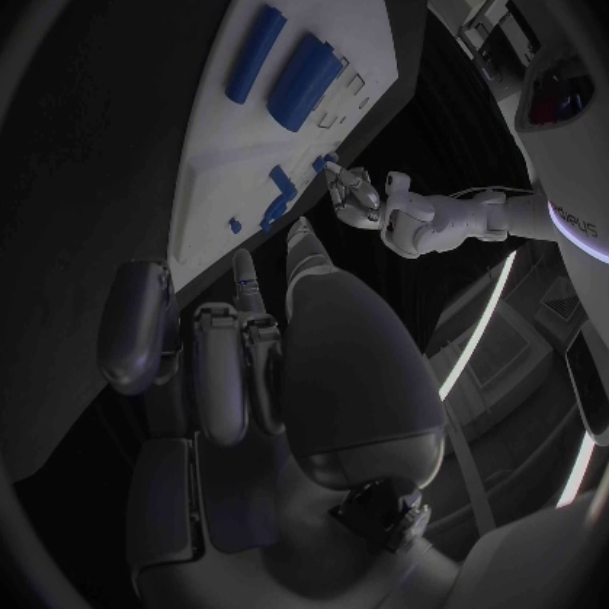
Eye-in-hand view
Between the point at (470, 316) and the point at (393, 128), which is nearer the lens?
Options: the point at (470, 316) | the point at (393, 128)
-> the point at (393, 128)
Between the point at (430, 324) and the point at (189, 121), which is nearer the lens?
Options: the point at (430, 324) | the point at (189, 121)
-> the point at (189, 121)
Between the point at (227, 89) and the point at (404, 278), which is nearer the lens?
Options: the point at (227, 89) | the point at (404, 278)
-> the point at (227, 89)
Would you say the point at (400, 162) lies more than 40 cm from where the camera is?
Options: Yes | No
-> Yes
I need the actual distance from the point at (227, 89) to the point at (400, 162), not the on-screen one.
Options: 214.5 cm | 124.9 cm | 368.6 cm
-> 124.9 cm
